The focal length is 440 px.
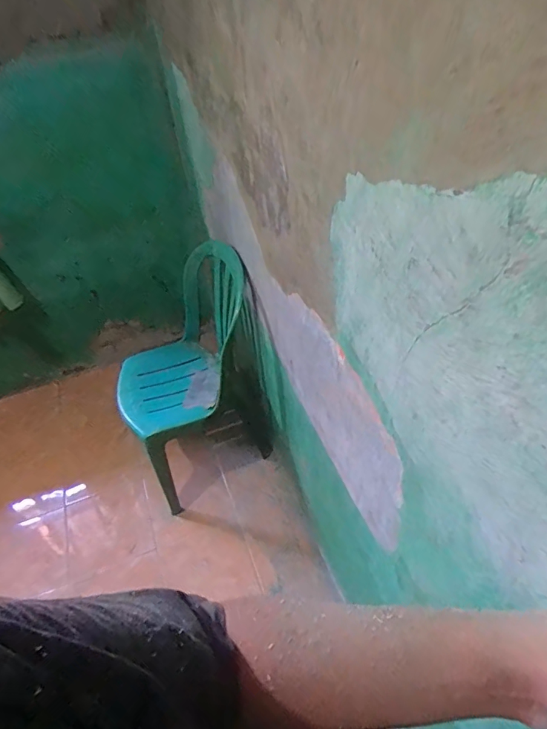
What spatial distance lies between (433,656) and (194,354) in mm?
1417

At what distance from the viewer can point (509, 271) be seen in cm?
33.7

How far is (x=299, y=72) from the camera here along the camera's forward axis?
56.3 centimetres

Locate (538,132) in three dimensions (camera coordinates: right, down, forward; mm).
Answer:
(166, -146, 278)

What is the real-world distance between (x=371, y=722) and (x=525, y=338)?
0.951 feet

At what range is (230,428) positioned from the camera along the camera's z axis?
187.1 centimetres

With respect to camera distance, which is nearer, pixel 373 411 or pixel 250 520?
pixel 373 411

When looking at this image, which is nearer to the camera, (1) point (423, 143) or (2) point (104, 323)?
(1) point (423, 143)

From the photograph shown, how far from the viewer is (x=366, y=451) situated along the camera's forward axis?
76.2cm

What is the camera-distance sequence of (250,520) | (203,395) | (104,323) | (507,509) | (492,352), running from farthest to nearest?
(104,323) → (250,520) → (203,395) → (507,509) → (492,352)

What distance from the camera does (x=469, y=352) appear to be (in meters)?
0.411

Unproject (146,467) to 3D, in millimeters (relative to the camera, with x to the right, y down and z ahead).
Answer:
(-513, 417, 1792)

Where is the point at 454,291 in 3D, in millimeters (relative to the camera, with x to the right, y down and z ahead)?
(165, -66, 403)

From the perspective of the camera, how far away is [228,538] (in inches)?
60.32

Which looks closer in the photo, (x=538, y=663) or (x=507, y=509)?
(x=538, y=663)

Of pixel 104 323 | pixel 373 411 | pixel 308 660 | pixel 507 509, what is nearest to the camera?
pixel 308 660

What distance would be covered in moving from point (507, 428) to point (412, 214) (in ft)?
0.715

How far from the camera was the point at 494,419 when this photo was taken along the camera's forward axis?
41.2cm

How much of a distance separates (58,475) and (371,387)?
5.839 ft

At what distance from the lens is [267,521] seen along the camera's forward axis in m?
1.642

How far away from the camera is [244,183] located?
960 mm

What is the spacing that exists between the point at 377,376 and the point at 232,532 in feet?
3.701

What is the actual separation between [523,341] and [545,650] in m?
0.212
